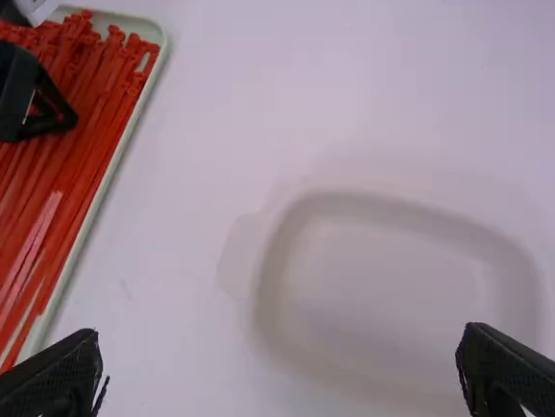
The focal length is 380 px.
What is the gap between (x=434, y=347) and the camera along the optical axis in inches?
10.54

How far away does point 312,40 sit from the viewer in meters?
0.361

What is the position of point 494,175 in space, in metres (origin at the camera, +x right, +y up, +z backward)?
(0.177, 0.027, -0.303)

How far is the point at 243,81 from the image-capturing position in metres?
0.355

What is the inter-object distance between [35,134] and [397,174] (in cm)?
29.4

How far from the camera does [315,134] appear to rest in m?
0.330

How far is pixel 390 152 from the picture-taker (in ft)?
1.044

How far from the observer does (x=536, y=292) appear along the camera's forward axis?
0.249 metres

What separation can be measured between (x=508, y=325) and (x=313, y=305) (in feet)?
0.448

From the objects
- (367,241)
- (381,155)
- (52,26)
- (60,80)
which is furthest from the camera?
(52,26)

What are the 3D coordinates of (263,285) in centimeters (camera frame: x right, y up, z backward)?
(-1.0, -5.5, -27.1)

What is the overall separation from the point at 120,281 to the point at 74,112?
0.509ft

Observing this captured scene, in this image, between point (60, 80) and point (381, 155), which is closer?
point (381, 155)

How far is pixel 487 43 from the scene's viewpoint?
342mm

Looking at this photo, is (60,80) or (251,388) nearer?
(251,388)

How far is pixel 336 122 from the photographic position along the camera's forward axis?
332 millimetres

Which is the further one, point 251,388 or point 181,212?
point 181,212

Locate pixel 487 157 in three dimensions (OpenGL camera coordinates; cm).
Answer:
(17.4, 4.3, -30.9)

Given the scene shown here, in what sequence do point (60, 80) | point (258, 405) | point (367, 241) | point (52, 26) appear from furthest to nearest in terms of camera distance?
1. point (52, 26)
2. point (60, 80)
3. point (367, 241)
4. point (258, 405)

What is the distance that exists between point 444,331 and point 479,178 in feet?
0.416

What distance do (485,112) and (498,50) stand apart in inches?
2.67

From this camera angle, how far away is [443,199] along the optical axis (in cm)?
30.2

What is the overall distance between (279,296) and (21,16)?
27.4cm
